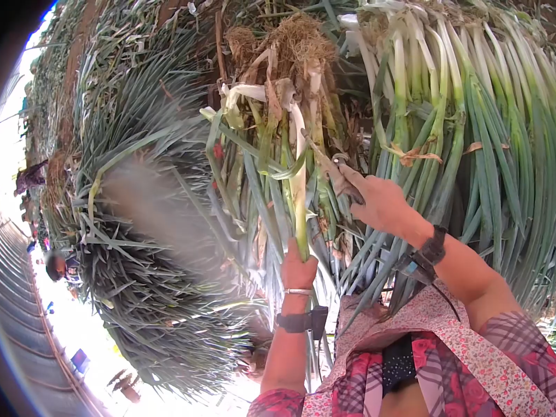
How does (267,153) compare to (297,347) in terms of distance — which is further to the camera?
(267,153)

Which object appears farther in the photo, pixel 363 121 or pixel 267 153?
pixel 363 121

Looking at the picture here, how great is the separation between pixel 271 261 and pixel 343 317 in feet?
0.926

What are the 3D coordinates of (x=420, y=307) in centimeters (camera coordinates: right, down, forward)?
(34.9, 24.9, 40.5)

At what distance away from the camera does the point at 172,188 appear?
2.519ft

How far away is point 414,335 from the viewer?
0.225 meters

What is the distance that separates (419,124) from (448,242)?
0.316 m

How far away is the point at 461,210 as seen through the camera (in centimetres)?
38.5

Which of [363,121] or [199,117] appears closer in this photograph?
[199,117]

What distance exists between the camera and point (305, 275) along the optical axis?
15.23 inches

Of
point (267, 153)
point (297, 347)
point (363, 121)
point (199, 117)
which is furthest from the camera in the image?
point (363, 121)

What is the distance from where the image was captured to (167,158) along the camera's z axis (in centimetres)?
77.9

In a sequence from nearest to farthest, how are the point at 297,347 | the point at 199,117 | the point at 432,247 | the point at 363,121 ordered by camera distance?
1. the point at 432,247
2. the point at 297,347
3. the point at 199,117
4. the point at 363,121

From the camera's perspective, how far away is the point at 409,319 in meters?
0.372

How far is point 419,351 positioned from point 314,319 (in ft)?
0.709

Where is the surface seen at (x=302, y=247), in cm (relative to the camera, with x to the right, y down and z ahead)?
(4.9, 8.1, 43.5)

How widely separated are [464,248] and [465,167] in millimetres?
271

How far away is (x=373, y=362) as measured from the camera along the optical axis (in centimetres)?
22.4

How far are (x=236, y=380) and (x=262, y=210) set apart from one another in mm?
1553

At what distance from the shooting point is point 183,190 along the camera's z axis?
0.774 m

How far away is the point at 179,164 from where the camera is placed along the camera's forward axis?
819mm

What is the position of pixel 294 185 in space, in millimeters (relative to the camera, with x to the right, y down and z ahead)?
(34, -49, 452)

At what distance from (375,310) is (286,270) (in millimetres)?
396
